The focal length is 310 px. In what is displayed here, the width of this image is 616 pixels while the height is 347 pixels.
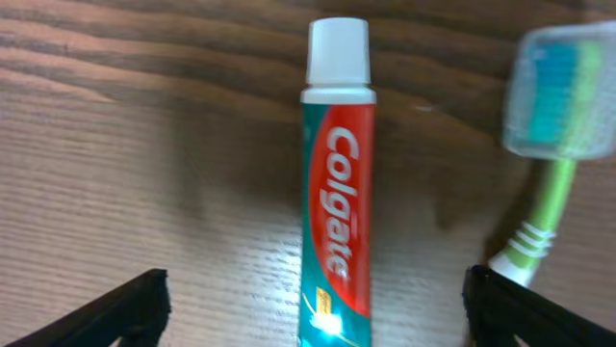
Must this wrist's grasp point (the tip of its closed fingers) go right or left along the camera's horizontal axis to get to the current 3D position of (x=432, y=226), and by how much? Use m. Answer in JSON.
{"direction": "right", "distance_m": 0.046}

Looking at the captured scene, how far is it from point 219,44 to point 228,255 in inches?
3.09

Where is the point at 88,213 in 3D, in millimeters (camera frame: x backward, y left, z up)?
(-125, 90, -16)

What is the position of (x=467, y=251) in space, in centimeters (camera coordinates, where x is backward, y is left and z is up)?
(-11.4, -5.8, -2.8)

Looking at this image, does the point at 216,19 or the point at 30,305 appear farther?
the point at 30,305

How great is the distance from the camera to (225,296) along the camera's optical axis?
0.127 meters

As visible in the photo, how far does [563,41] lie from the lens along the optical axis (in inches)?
3.51

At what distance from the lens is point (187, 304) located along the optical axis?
0.130m

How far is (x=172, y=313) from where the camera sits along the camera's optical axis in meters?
0.132

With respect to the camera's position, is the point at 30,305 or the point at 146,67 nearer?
the point at 146,67

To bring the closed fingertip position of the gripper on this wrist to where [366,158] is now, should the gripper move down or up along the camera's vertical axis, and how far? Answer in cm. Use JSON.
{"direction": "up", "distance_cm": 3.8}

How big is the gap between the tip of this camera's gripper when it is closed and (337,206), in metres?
0.026

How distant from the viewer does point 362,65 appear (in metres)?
0.092

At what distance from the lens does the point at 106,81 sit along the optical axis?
114mm

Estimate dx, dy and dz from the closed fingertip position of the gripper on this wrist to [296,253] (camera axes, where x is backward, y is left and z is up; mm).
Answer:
(-25, 4, 3)

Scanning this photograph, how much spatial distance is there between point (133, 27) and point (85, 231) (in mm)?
83

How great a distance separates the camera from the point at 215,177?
0.385 feet

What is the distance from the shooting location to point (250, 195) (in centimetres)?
11.8

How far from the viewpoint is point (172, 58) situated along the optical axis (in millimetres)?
110

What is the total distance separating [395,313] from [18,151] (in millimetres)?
162

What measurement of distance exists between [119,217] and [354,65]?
10.7 cm

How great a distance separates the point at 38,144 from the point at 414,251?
15.1cm

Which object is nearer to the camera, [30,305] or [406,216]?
[406,216]

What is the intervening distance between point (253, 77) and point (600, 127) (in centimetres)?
10.9

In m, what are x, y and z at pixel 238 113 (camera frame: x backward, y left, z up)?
(-0.112, 0.026, 0.022)
